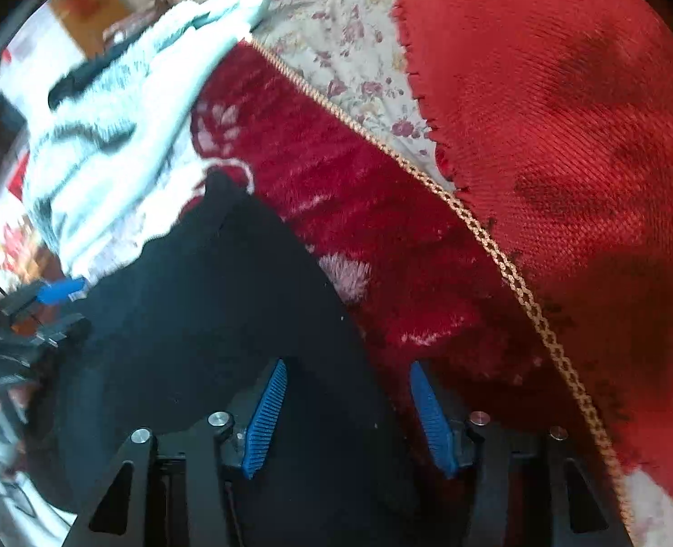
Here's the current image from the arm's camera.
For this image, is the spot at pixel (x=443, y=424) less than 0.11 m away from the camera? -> Yes.
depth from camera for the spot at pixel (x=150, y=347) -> I'd say 13.3 cm.
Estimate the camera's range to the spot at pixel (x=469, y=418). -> Maybe 7.1 cm.
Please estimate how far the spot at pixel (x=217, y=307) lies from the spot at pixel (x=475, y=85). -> Around 16.0 cm.
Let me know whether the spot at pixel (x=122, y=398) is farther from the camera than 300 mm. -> No.
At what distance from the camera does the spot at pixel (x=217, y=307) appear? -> It's about 13.4 cm away.
